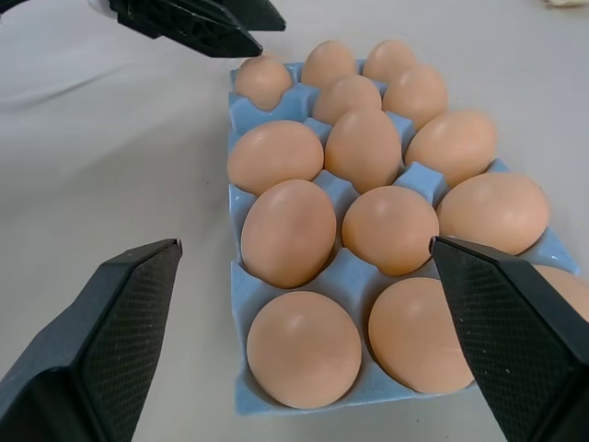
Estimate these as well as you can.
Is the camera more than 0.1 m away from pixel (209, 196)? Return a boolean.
true
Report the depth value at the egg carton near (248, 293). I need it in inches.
I'd estimate 5.3 in.
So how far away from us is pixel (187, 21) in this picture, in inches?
Its depth is about 7.8 in.
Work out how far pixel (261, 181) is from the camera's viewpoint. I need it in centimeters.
16.5 cm from the camera.
